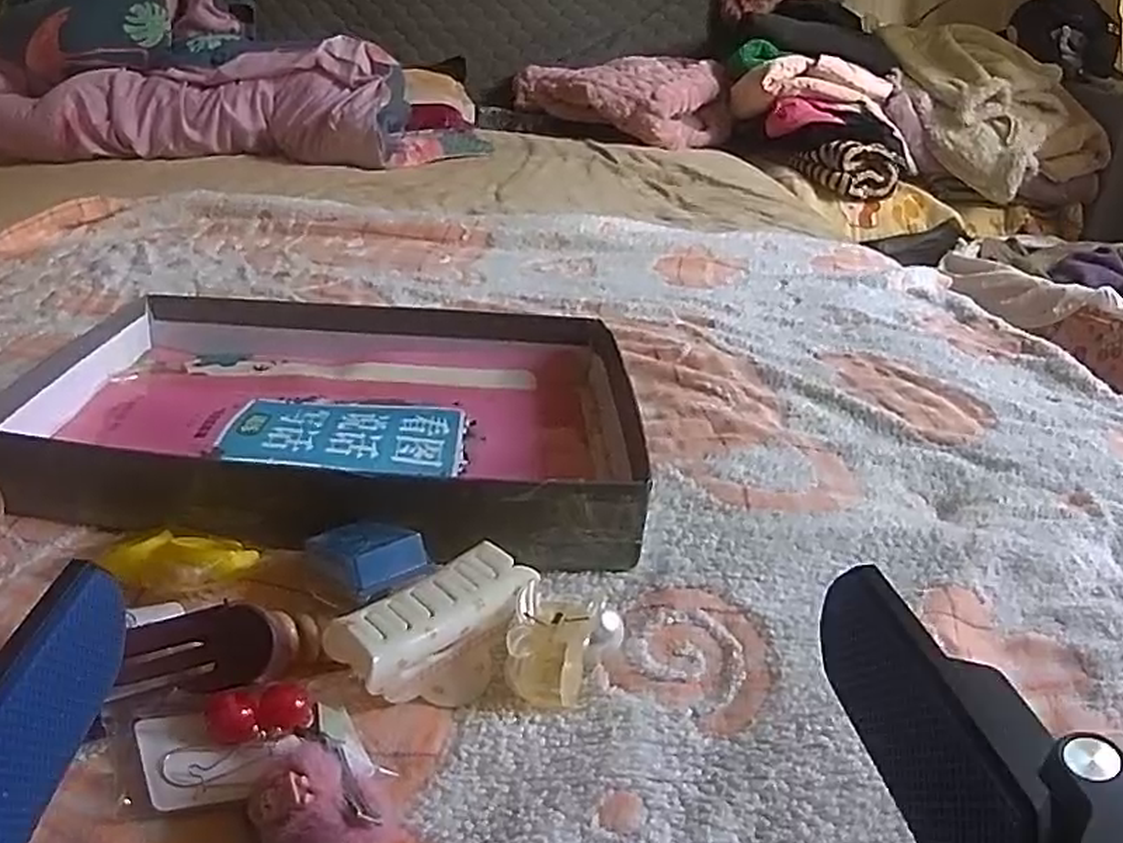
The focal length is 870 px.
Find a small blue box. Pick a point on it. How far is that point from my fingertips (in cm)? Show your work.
Where the fingertips would meet: pixel (481, 572), depth ≈ 12.9 cm
Small blue box: pixel (367, 562), depth ≈ 29.0 cm
Forward = object depth − fingertip depth = 29.0 − 12.9 = 16.1 cm
Right of the fingertips ≈ -3.8 cm
Down from the fingertips ≈ 4.2 cm
Total distance = √(forward² + right² + down²) = √(16.1² + (-3.8)² + 4.2²) = 17.1 cm
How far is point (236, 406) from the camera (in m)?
0.470
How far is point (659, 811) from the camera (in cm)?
22.3
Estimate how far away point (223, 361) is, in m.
0.541
